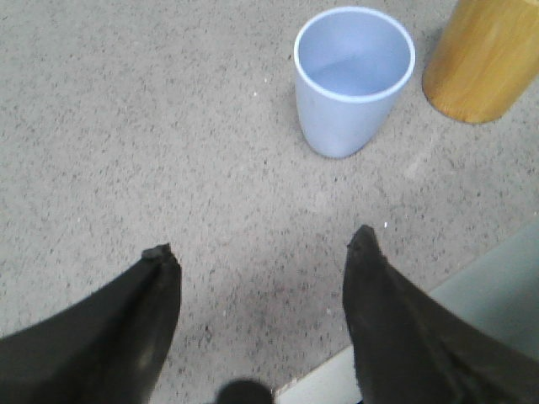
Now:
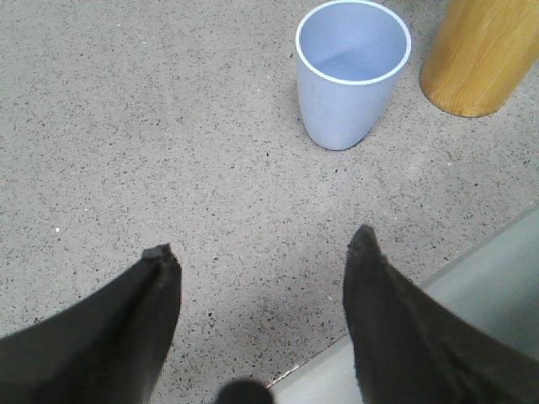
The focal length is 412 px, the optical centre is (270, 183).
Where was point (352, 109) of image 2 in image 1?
[353, 121]
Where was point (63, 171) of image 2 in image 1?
[55, 179]
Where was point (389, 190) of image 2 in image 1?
[390, 200]
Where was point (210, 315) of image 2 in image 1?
[207, 331]
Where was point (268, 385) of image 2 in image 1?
hidden
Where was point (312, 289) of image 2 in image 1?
[311, 303]
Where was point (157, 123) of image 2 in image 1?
[151, 129]
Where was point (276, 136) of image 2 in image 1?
[274, 143]
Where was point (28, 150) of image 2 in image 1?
[18, 157]
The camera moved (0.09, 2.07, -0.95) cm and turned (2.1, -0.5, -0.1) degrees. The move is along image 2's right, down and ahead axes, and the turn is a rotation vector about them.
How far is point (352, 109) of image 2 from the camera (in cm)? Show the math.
In image 1: (353, 121)
Lens distortion: small
Without the rotation = (353, 121) rotated by (-2.1, 0.5, 0.1) degrees = (356, 136)
Parallax in y = 136 - 109 = 27 px
Pixels from centre = 136 - 183 = -47 px
Depth = (focal length × move down - pixels from centre × move ahead) / parallax = (412 × 2.07 - (-47) × (-0.95)) / 27 = (852.84 - 44.65) / 27 = 808.19 / 27 = 29.9 cm
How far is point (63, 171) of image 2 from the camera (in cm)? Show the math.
In image 1: (55, 179)
Lens distortion: small
Without the rotation = (55, 179) rotated by (-2.1, 0.5, 0.1) degrees = (59, 194)
Parallax in y = 194 - 171 = 23 px
Pixels from centre = 194 - 183 = 11 px
Depth = (focal length × move down - pixels from centre × move ahead) / parallax = (412 × 2.07 - 11 × (-0.95)) / 23 = (852.84 - (-10.45)) / 23 = 863.29 / 23 = 37.5 cm
